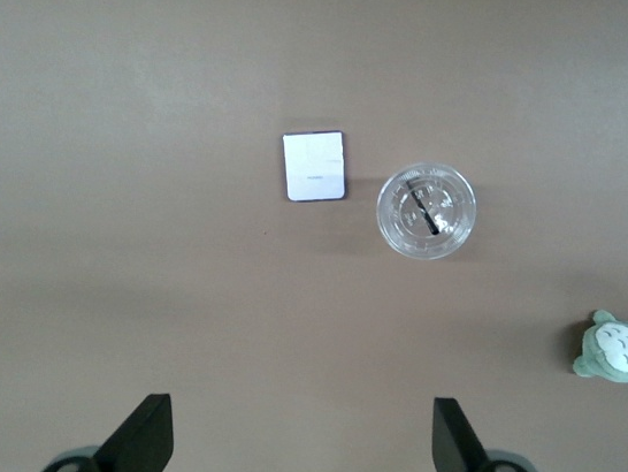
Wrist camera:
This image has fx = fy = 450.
From the camera's point of view, is the surface at (520, 288) more than 140 cm away? Reply YES or NO.
NO
The surface at (404, 304) to the surface at (300, 21), how far (cm)? Number only.
39.2
distance camera the surface at (339, 366)
Answer in cm. Number only.
63.6
From the camera, how far is the surface at (404, 304) (cm)? Number only.
60.9
Can you estimate how far the surface at (520, 288) is from the surface at (339, 366) (cm)? Number only.
27.3
How far away from the viewer does the surface at (378, 428) sit (cm)? Number only.
64.6
What's the depth of the surface at (223, 160) in this frame (cm)? Number only.
60.4
